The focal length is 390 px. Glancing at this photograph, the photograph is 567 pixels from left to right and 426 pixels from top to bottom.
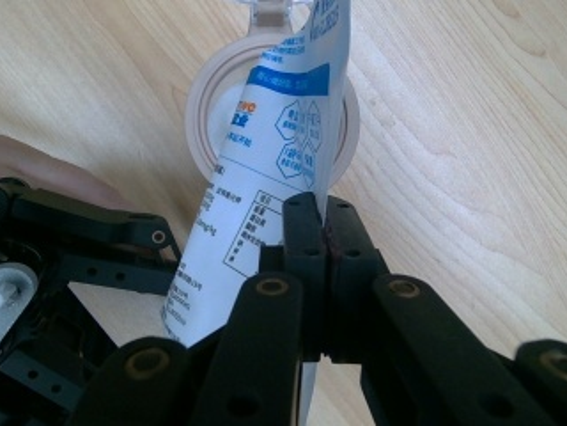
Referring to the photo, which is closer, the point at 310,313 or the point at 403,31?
the point at 310,313

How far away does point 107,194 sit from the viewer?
0.18m

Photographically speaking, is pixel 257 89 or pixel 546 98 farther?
pixel 546 98

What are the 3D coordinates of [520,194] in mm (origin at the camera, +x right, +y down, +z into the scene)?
(168, -13, 273)

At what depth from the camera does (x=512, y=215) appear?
0.27 metres

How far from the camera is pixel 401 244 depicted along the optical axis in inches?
10.64

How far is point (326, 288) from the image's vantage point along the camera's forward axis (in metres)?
0.08

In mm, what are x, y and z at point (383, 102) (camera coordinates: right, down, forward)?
(69, -76, 266)

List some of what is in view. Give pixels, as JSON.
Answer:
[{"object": "round clear container", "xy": [204, 98]}]

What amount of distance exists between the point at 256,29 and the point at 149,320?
0.20m

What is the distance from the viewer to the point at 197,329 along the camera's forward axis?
137 mm

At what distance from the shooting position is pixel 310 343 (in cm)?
8.3

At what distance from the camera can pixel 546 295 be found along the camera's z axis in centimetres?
27.7

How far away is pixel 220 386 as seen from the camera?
0.166 feet

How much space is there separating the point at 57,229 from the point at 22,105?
0.17 metres

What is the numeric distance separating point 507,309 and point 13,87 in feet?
1.23

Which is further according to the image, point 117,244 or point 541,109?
point 541,109

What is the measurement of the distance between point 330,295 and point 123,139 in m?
0.22
